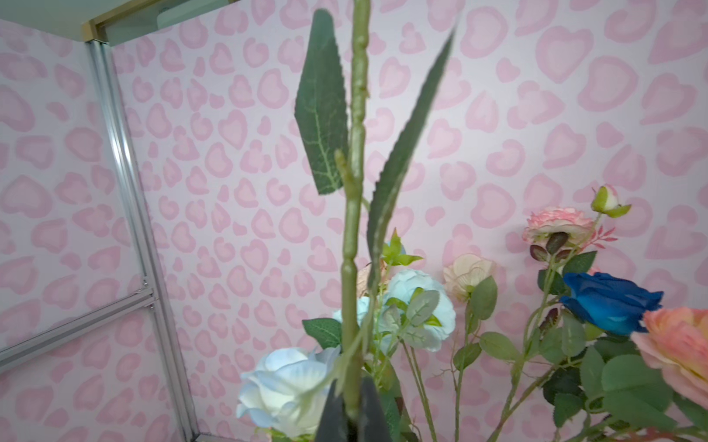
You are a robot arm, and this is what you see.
Looking at this photo, what's the depth of the spot at pixel x=686, y=315 in centimetres? No need to be exact. Don't use digits. Answer: twenty centimetres
Say whether the spot at pixel x=513, y=65 sits closer to the lens than the spot at pixel x=168, y=376 does. Write 1 for yes and 0 for no. Answer: 1
How far off is the spot at pixel x=543, y=112 from whoever took this picture in centimetres? No need to be exact. Don't use digits. Answer: forty-seven centimetres
Tell me how far into the scene the spot at pixel x=215, y=362 sits, measured from the camera. Give it in centimetres. No need to be exact. Don't use digits. Answer: seventy-five centimetres
How far is the spot at pixel x=183, y=237 from me, looking through this camera in centimetres? No need to be exact. Don't use digits. Answer: seventy-one centimetres
